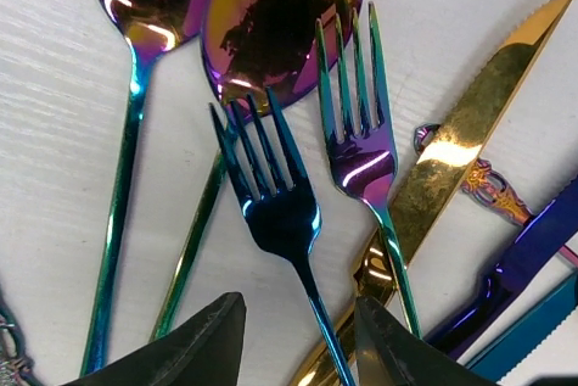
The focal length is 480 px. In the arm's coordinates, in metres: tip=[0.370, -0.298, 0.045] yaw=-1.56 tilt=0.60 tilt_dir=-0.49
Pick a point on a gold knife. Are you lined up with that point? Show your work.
Gold knife: pixel (449, 175)
Spot straight below the gripper: (283, 278)
Gap right in the picture ≈ 0.058 m
Gap up in the picture ≈ 0.034 m
Picture right, in the arm's axes = (cos(yaw), sin(yaw)) = (cos(-1.56), sin(-1.56)) = (0.011, -1.000)
Picture up, in the arm's axes = (-sin(yaw), cos(yaw)) = (1.000, 0.011)
Move = gap right × picture right + gap up × picture up = 0.058 × (0.011, -1.000) + 0.034 × (1.000, 0.011) = (0.035, -0.058) m
New position = tip + move = (0.370, -0.298) + (0.035, -0.058) = (0.405, -0.356) m
Length of the move = √(0.035² + (-0.058)²) = 0.068 m
Lined up (within 0.02 m)? 0.068 ≥ 0.02, so no
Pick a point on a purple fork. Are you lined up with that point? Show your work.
Purple fork: pixel (359, 157)
Spot straight below the gripper: (283, 278)
Gap right in the picture ≈ 0.025 m
Gap up in the picture ≈ 0.042 m
Picture right, in the arm's axes = (cos(yaw), sin(yaw)) = (cos(-1.56), sin(-1.56)) = (0.011, -1.000)
Picture up, in the arm's axes = (-sin(yaw), cos(yaw)) = (1.000, 0.011)
Move = gap right × picture right + gap up × picture up = 0.025 × (0.011, -1.000) + 0.042 × (1.000, 0.011) = (0.042, -0.025) m
New position = tip + move = (0.370, -0.298) + (0.042, -0.025) = (0.412, -0.323) m
Length of the move = √(0.042² + (-0.025)²) = 0.049 m
Lined up (within 0.02 m)? 0.049 ≥ 0.02, so no
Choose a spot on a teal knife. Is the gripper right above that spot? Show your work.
Teal knife: pixel (516, 329)
Spot straight below the gripper: (283, 278)
Gap right in the picture ≈ 0.101 m
Gap up in the picture ≈ -0.035 m
Picture right, in the arm's axes = (cos(yaw), sin(yaw)) = (cos(-1.56), sin(-1.56)) = (0.011, -1.000)
Picture up, in the arm's axes = (-sin(yaw), cos(yaw)) = (1.000, 0.011)
Move = gap right × picture right + gap up × picture up = 0.101 × (0.011, -1.000) + (-0.035) × (1.000, 0.011) = (-0.034, -0.101) m
New position = tip + move = (0.370, -0.298) + (-0.034, -0.101) = (0.336, -0.399) m
Length of the move = √((-0.034)² + (-0.101)²) = 0.107 m
Lined up (within 0.02 m)? 0.107 ≥ 0.02, so no
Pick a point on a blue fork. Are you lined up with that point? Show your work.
Blue fork: pixel (278, 208)
Spot straight below the gripper: (283, 278)
Gap right in the picture ≈ -0.004 m
Gap up in the picture ≈ 0.028 m
Picture right, in the arm's axes = (cos(yaw), sin(yaw)) = (cos(-1.56), sin(-1.56)) = (0.011, -1.000)
Picture up, in the arm's axes = (-sin(yaw), cos(yaw)) = (1.000, 0.011)
Move = gap right × picture right + gap up × picture up = -0.004 × (0.011, -1.000) + 0.028 × (1.000, 0.011) = (0.028, 0.004) m
New position = tip + move = (0.370, -0.298) + (0.028, 0.004) = (0.398, -0.294) m
Length of the move = √(0.028² + 0.004²) = 0.028 m
Lined up (within 0.02 m)? 0.028 ≥ 0.02, so no
